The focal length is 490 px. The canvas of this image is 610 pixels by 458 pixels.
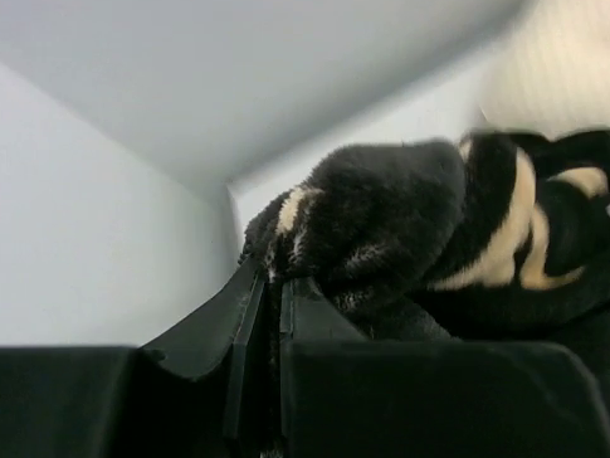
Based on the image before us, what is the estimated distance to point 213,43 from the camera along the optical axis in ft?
2.09

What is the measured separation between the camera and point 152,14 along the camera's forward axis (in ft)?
1.91

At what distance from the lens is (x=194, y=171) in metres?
0.81

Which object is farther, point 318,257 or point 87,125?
point 87,125

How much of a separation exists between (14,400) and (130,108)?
0.71 meters

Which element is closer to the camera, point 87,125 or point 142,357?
point 142,357

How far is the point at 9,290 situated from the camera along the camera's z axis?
437mm

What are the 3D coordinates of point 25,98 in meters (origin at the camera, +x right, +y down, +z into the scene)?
(-0.340, -0.158, 0.577)

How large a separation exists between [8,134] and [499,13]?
679mm

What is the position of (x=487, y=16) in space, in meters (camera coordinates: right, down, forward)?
(0.266, -0.313, 0.718)

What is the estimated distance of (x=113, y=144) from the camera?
68.7 cm

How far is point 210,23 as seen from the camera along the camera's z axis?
61.2 cm

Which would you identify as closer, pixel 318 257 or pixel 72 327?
pixel 318 257

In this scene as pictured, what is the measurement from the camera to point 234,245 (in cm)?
81.3

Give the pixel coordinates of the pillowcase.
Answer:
(394,215)

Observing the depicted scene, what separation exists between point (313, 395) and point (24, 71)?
2.257 ft

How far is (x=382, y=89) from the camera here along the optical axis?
30.48 inches

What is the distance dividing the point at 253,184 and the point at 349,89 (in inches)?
8.56
